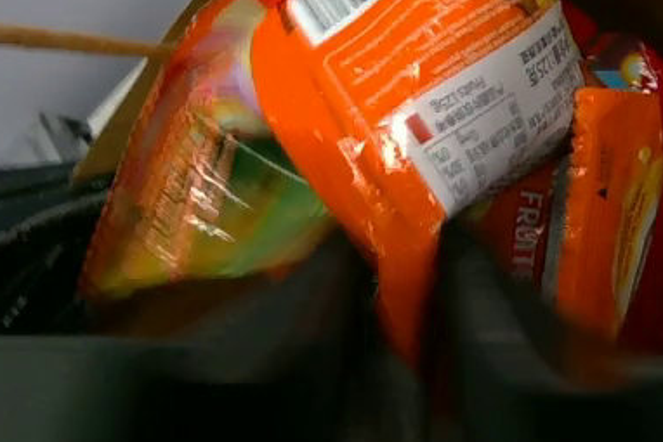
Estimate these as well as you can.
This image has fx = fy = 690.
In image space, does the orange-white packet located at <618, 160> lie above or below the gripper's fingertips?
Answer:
Above.
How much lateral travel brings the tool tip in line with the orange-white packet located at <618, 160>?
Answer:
1.7 inches right.
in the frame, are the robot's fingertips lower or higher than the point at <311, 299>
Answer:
Higher.
